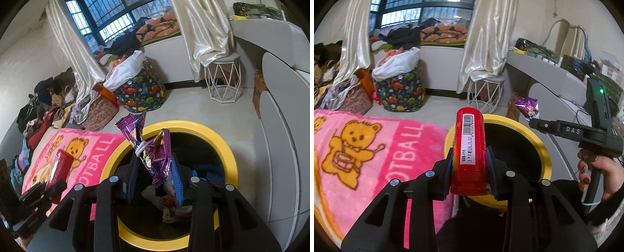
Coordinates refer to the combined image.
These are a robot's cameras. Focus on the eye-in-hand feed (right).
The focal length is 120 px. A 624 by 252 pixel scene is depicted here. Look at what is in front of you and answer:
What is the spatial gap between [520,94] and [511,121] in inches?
38.02

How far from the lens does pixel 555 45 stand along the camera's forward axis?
104.5cm

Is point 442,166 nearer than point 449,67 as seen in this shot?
Yes

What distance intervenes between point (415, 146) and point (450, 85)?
1.252m

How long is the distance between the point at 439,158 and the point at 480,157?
0.593ft

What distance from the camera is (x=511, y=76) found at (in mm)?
1272

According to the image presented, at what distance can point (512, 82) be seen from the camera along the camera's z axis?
1318 millimetres

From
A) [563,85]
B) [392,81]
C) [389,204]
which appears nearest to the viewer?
[389,204]

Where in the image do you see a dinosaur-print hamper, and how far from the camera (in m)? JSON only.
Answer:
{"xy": [401, 95], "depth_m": 0.945}

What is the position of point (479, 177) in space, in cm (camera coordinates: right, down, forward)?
(0.8, 4.3, 8.6)

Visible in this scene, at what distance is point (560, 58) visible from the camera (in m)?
0.637

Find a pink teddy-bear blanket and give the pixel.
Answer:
(362,155)

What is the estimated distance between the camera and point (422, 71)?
1258mm

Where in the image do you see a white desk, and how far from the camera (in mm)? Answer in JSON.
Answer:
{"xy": [546, 71], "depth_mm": 533}

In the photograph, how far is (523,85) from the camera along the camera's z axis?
133.7cm

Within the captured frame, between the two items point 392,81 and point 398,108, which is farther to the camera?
point 398,108

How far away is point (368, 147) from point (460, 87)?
3.700 ft

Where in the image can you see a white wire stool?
(484, 93)

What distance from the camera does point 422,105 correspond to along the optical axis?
123.7cm

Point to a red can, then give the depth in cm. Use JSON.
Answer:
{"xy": [470, 151], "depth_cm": 9.7}

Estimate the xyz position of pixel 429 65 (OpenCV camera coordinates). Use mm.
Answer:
(-458, -663, 1214)

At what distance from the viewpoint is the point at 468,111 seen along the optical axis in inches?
5.00
